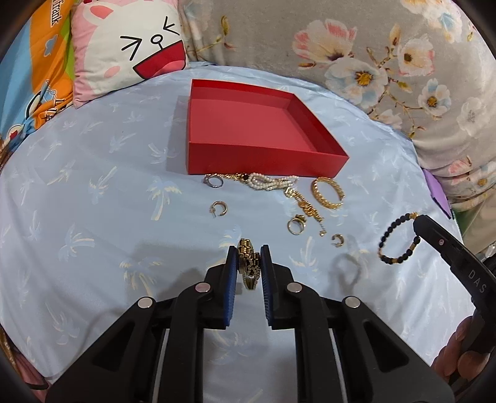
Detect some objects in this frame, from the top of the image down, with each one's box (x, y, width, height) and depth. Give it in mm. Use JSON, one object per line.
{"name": "red box", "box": [187, 79, 162, 98], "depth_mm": 321}
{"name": "gold bangle", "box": [311, 177, 34, 32], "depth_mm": 267}
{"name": "ring", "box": [287, 215, 19, 20], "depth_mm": 226}

